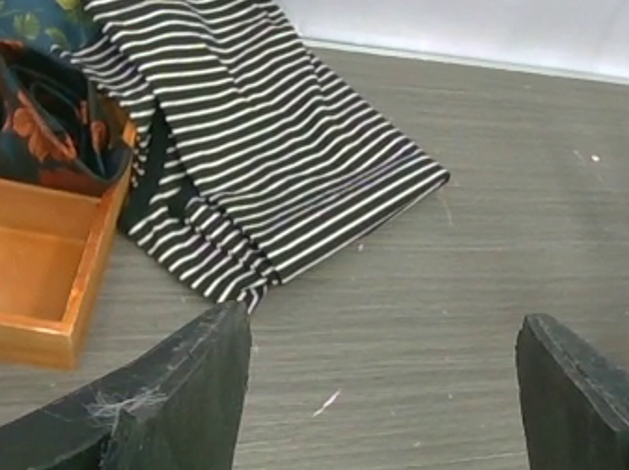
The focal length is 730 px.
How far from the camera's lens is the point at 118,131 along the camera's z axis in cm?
48.1

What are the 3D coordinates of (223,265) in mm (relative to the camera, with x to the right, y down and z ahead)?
(-57, 20, 478)

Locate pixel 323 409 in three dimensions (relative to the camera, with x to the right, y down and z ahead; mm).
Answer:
(6, 107, 450)

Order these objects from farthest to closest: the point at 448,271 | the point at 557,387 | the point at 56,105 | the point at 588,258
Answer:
the point at 588,258
the point at 448,271
the point at 56,105
the point at 557,387

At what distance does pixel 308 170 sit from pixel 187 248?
0.369ft

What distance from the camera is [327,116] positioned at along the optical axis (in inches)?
22.61

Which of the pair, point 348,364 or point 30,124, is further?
point 348,364

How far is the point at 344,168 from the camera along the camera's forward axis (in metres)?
0.552

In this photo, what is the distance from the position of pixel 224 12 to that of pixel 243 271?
0.239 meters

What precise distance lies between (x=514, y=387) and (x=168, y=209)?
0.855ft

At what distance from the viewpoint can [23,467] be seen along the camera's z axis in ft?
0.228

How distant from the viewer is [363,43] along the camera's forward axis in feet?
2.237

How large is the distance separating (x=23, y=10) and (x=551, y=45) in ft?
1.557

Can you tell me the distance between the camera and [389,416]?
17.93 inches

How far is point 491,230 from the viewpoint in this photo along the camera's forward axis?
22.23 inches

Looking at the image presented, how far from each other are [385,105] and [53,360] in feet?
1.107

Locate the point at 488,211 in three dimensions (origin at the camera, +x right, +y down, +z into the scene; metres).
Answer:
(0.139, -0.019, 0.576)

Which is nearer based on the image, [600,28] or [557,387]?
[557,387]

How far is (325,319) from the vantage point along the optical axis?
19.15 inches

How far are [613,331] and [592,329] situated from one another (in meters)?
0.018

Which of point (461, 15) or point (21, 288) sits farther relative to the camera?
point (461, 15)

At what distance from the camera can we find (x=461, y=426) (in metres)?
0.462

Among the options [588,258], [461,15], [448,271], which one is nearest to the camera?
[448,271]
